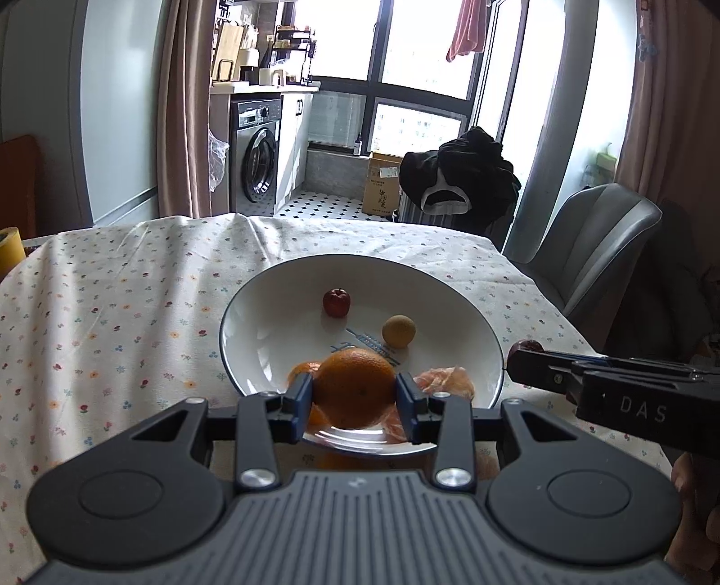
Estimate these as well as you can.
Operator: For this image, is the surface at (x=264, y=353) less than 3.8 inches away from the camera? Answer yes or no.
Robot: no
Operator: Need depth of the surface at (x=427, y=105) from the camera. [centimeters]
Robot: The depth is 232.4 centimeters.
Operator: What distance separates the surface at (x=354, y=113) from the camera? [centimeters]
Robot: About 249.7 centimeters.
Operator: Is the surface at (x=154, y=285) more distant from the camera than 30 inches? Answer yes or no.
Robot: no
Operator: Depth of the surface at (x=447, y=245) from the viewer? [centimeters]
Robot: 47.6 centimeters or so.
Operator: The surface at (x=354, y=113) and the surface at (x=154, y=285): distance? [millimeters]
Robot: Around 2697 millimeters, point to point.
